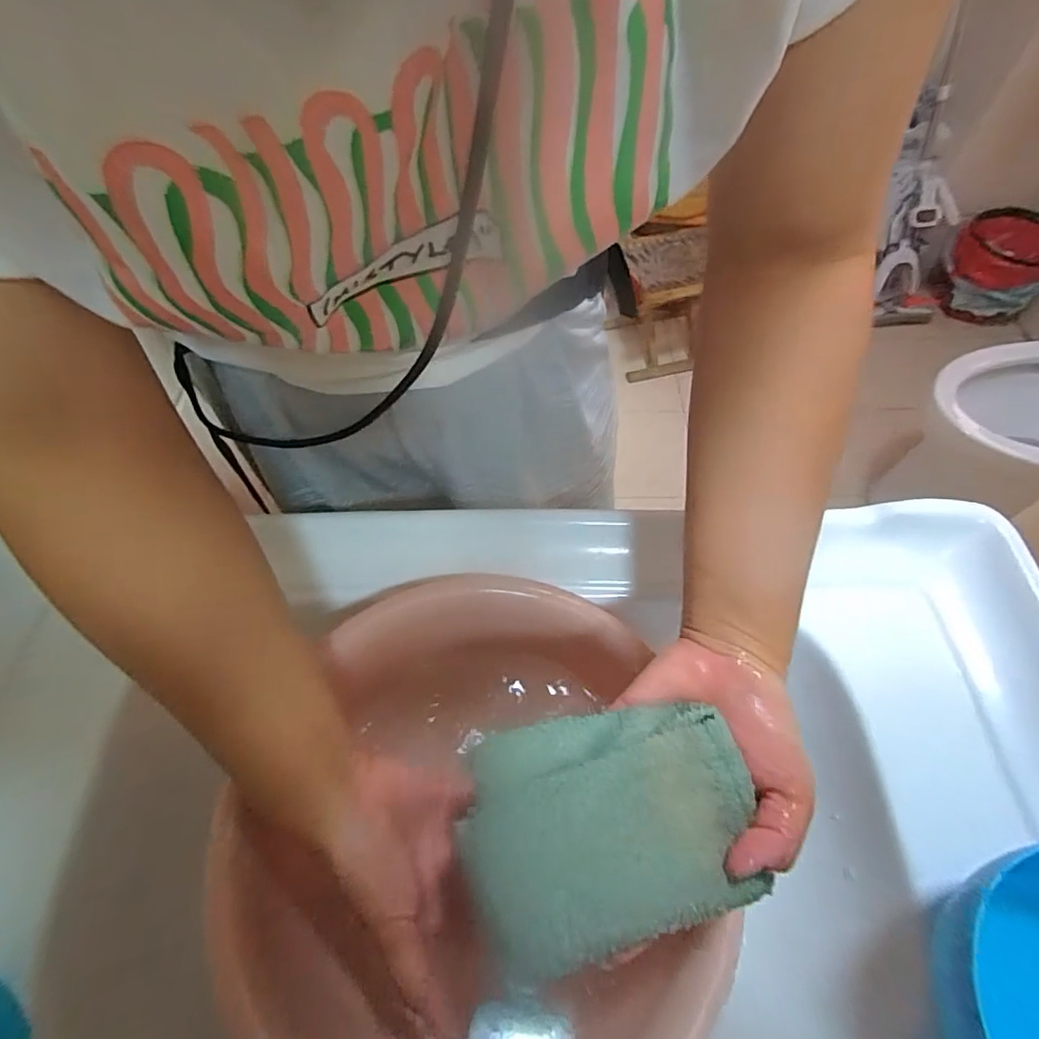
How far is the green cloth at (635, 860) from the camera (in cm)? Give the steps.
Endpoints: (463, 870), (755, 791)
Actual size ≈ 14.6 cm
Size in pixels = √((755 - 463)² + (870 - 791)²) = 302 px
Focal length ≈ 530 px
Distance = focal length × actual size / size in pixels = 530 × 14.6 / 302 = 25.6 cm
